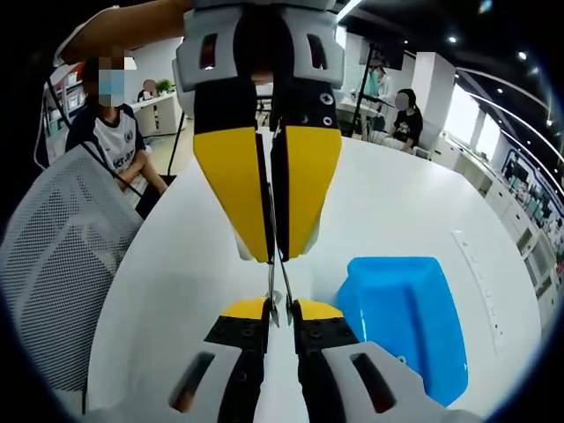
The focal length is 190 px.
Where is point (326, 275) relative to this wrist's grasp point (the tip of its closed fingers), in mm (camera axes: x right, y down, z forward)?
(44, 6, 73)

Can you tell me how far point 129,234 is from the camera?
20.1cm

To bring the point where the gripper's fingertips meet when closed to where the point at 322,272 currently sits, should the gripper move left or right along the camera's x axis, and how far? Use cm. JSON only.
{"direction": "right", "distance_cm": 3.9}

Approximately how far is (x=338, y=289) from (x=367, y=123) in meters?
2.28

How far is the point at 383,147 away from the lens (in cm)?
59.5

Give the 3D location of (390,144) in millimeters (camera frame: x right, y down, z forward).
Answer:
(1143, -753, 1654)

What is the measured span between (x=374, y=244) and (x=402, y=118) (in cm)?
209.8

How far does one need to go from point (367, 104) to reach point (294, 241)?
7.322 feet

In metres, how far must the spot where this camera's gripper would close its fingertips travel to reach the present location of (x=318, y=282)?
0.07

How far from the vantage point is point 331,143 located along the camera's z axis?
61 millimetres

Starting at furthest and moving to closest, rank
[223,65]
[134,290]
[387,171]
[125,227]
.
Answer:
[387,171], [125,227], [134,290], [223,65]

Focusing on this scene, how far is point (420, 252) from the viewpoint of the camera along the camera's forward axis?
0.23 meters

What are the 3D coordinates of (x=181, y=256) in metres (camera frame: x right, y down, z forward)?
(-0.122, 0.048, 0.194)

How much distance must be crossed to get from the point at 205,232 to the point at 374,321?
22.7 centimetres

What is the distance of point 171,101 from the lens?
2.23m

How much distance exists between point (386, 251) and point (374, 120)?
2.23 meters

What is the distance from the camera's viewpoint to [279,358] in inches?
5.04

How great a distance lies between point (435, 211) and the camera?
1.069ft

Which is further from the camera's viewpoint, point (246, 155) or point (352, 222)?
point (352, 222)

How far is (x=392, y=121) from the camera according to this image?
1762 mm

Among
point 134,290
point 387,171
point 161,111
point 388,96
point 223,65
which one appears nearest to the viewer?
point 223,65

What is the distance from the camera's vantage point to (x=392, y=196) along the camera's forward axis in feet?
1.12

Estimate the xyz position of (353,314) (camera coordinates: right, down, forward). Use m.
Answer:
(0.059, 0.083, 0.133)

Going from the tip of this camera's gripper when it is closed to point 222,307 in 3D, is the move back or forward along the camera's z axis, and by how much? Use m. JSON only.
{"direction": "forward", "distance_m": 0.034}

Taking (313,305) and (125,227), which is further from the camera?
(125,227)

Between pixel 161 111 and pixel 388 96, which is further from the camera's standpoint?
pixel 161 111

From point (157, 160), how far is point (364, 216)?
2.44 m
